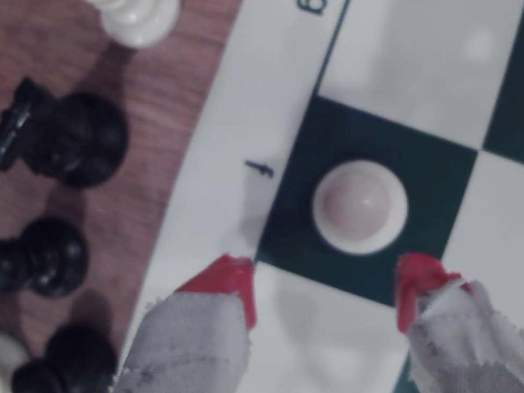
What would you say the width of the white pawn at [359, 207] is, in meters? 0.019 meters.
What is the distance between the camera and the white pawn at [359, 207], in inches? 5.0 inches.
